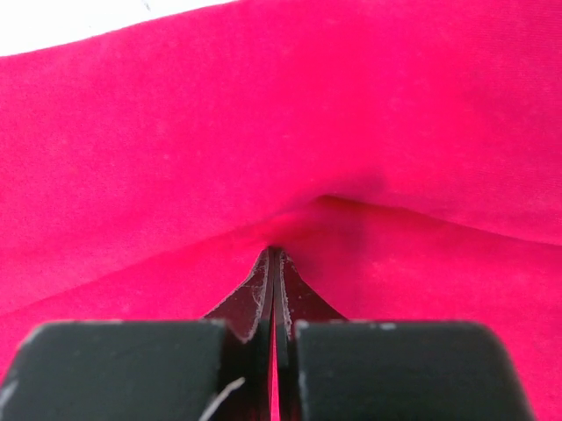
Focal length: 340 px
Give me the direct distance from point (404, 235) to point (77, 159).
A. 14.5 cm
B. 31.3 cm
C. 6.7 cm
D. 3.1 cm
A
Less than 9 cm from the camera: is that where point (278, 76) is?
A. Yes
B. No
B
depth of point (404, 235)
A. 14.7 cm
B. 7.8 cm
A
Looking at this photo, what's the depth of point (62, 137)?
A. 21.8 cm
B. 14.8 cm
B
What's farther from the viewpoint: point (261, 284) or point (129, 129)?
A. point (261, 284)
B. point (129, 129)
B
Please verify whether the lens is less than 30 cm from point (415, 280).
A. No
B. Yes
B
